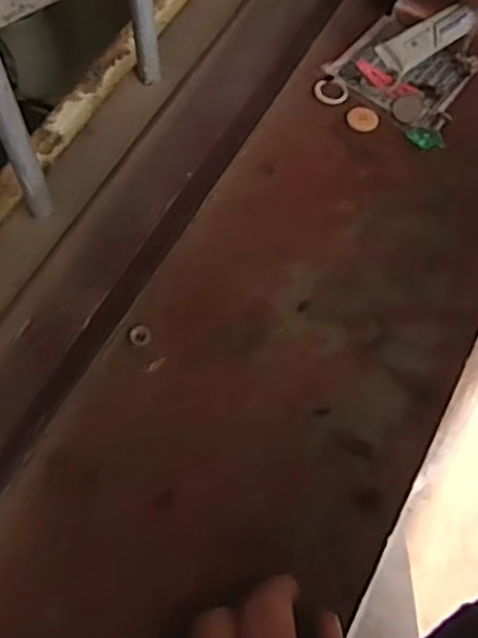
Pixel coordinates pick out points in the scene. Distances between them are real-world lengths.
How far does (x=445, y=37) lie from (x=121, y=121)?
0.237m

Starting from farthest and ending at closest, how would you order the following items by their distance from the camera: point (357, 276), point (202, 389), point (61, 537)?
point (357, 276) > point (202, 389) > point (61, 537)

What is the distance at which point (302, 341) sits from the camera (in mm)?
409

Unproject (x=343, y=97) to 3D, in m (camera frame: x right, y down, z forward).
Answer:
(0.071, -0.152, 0.482)

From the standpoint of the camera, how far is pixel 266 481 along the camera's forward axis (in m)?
0.372

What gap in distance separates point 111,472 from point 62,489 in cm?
2.5

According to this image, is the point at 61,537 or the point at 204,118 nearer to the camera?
the point at 61,537

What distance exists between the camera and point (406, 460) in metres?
0.385

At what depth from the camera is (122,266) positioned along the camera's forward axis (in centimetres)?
38.0

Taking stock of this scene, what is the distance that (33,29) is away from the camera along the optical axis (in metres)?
0.728

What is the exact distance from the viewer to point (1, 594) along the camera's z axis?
13.65 inches

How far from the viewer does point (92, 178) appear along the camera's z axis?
15.27 inches

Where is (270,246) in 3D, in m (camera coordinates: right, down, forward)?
(0.019, -0.045, 0.434)

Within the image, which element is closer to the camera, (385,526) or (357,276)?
(385,526)

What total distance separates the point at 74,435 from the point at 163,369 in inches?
2.32

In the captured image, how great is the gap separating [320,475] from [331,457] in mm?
12

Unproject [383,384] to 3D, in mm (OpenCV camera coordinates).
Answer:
(79, 35, 400)

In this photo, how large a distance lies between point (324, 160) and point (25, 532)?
0.933 ft

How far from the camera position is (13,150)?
319mm

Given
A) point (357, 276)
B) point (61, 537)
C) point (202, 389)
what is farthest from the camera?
point (357, 276)

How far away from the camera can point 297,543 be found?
36.3 cm

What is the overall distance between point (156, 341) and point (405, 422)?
0.142 metres
